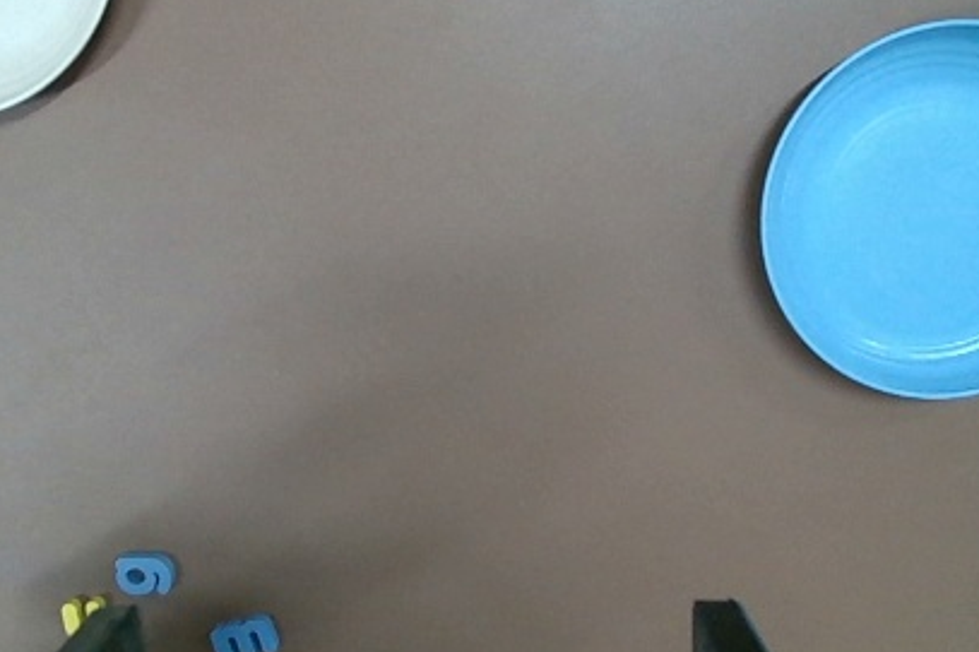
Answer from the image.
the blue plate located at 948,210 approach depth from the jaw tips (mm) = 342
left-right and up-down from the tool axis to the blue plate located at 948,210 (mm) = right: 266, up: 57
